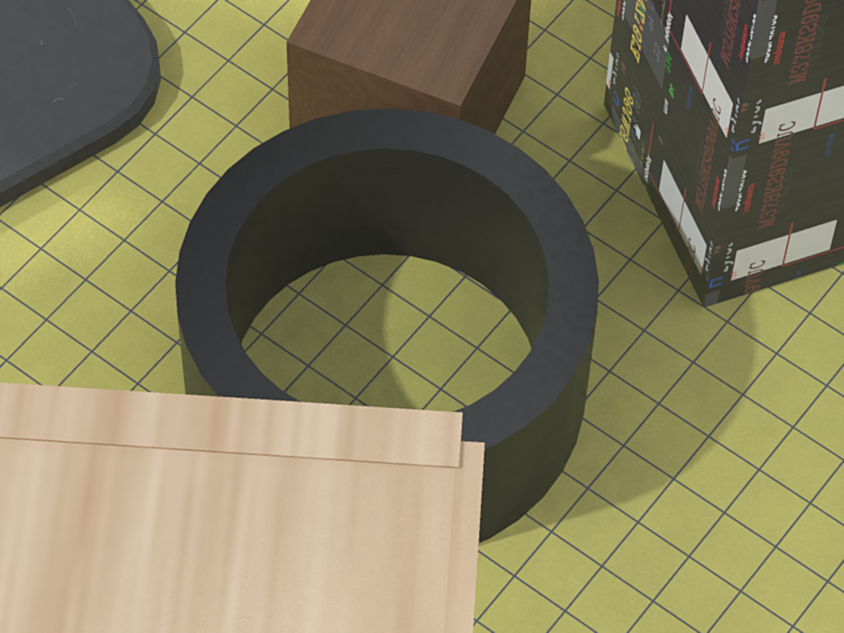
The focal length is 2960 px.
- Distance of point <109, 54> from the lens? No need to be exact.
- Approx. 77 centimeters
- How far from the camera would you say the block @ <408, 58> is? No need to be exact.
- Approx. 73 centimeters
- distance from camera to point <531, 302>? No need to be exact.
- Approx. 73 centimeters
